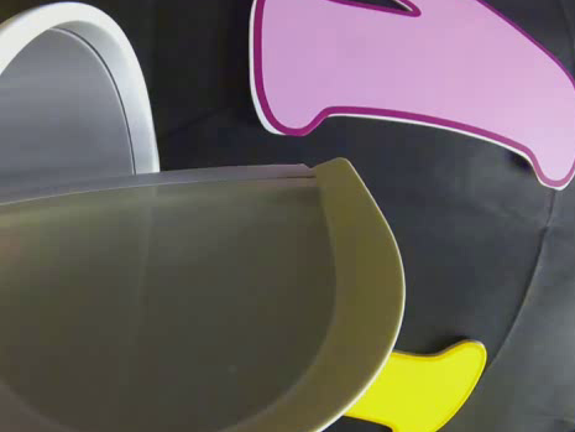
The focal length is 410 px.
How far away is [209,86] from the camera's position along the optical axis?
31.6 cm

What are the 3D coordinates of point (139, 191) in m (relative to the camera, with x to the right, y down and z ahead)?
(-0.069, -0.015, 0.178)

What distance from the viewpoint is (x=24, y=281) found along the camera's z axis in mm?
142

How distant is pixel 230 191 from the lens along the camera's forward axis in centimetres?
19.0

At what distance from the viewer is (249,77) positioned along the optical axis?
31.3cm

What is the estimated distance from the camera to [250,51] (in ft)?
0.99

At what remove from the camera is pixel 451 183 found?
32.2cm

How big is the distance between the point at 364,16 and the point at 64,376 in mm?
348

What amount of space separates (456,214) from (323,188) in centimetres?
18.3

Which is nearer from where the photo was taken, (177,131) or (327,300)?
(327,300)

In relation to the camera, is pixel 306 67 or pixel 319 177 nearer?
pixel 319 177

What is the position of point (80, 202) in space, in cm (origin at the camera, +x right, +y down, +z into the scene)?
(-9.6, -1.0, 16.8)

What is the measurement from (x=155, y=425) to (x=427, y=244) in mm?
277

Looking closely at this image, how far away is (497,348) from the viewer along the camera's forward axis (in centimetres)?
35.5

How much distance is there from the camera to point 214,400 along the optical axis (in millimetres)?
140

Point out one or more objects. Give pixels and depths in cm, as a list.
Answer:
- pale dustpan [158, 327]: 15.2 cm

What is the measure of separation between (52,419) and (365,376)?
126 mm

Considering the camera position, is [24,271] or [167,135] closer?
[24,271]
